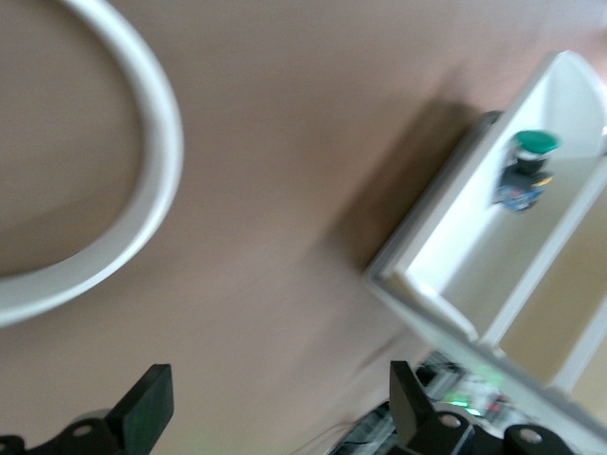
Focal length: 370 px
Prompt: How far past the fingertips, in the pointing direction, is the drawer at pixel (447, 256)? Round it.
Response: It's 26 cm.

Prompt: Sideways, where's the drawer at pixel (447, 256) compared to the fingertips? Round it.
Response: For the drawer at pixel (447, 256): 17 cm right.

